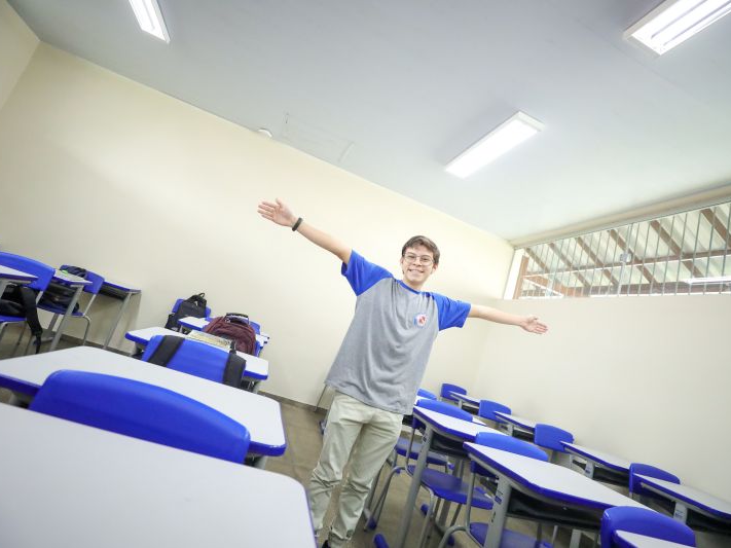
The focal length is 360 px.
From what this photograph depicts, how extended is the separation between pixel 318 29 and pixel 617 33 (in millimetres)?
2214

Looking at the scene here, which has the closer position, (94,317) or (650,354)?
(650,354)

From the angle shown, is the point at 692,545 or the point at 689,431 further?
the point at 689,431

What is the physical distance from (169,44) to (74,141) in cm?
193

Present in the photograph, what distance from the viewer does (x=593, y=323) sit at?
435 cm

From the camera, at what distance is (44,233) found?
14.4 ft

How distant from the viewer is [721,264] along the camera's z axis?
3.60 meters

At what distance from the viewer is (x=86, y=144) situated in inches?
180

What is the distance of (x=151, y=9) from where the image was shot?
3313mm

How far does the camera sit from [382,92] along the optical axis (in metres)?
3.56

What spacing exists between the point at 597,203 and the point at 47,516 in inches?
208

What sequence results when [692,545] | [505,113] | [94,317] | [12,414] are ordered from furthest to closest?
[94,317], [505,113], [692,545], [12,414]

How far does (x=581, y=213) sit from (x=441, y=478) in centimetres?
407

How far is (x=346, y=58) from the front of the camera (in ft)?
10.7

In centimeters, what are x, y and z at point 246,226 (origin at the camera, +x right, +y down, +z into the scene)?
(-165, -65, 502)

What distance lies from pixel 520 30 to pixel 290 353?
4.25 metres

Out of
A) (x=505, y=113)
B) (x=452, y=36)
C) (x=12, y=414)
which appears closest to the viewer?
(x=12, y=414)

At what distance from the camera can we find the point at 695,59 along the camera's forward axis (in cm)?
243

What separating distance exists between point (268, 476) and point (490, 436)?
1.71 meters

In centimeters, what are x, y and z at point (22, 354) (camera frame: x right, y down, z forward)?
(-316, 74, 333)

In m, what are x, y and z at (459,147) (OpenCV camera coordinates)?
(1.05, -1.43, 4.11)

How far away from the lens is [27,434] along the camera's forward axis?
0.55 metres

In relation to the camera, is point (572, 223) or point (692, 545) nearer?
point (692, 545)
